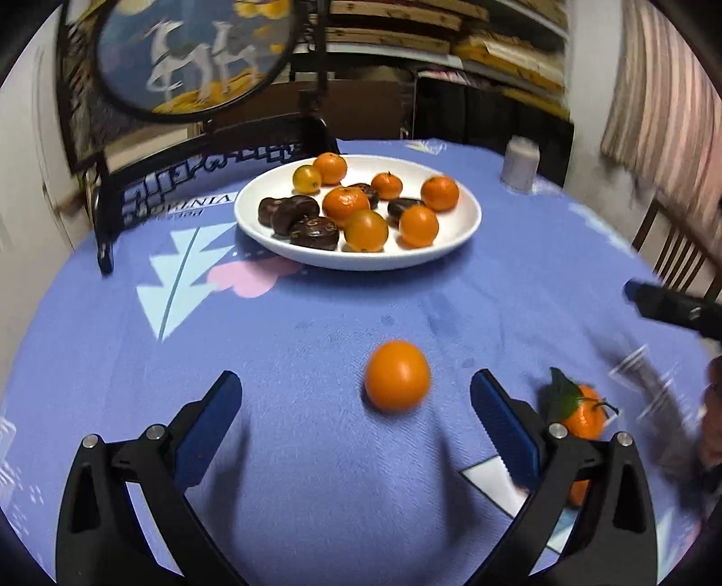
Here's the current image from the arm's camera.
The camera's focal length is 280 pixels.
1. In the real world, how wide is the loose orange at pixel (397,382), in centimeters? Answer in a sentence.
A grasp on the loose orange at pixel (397,382) requires a jaw opening of about 3.4 centimeters.
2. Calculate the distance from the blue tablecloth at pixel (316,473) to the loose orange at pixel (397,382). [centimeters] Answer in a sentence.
The segment joining the blue tablecloth at pixel (316,473) and the loose orange at pixel (397,382) has a length of 6.4 centimeters.
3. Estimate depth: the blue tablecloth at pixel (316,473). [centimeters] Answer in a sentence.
Relative to the camera, the blue tablecloth at pixel (316,473) sits at a depth of 11.8 centimeters.
